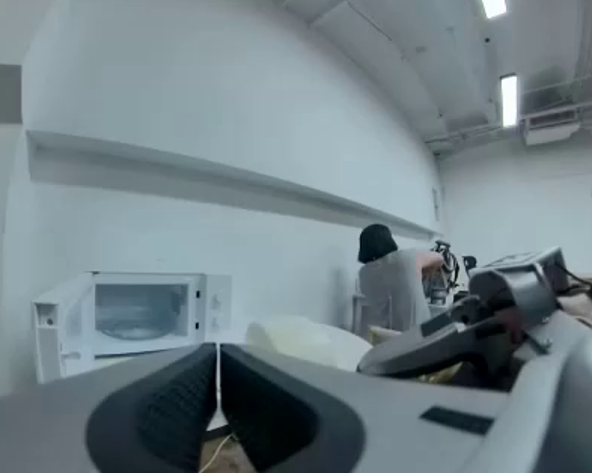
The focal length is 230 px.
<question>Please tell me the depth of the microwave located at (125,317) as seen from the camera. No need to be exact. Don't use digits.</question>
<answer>sixty-six centimetres</answer>
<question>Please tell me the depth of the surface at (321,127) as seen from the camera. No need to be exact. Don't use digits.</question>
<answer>one hundred fifty-three centimetres</answer>
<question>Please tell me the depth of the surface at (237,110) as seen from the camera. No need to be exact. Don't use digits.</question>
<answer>one hundred one centimetres</answer>
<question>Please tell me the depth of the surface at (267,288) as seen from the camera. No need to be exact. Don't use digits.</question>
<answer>one hundred twenty-nine centimetres</answer>
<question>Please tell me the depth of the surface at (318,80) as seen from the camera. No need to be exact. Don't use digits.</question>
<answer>one hundred fifty-nine centimetres</answer>
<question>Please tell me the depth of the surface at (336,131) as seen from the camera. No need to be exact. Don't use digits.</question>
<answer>one hundred sixty-six centimetres</answer>
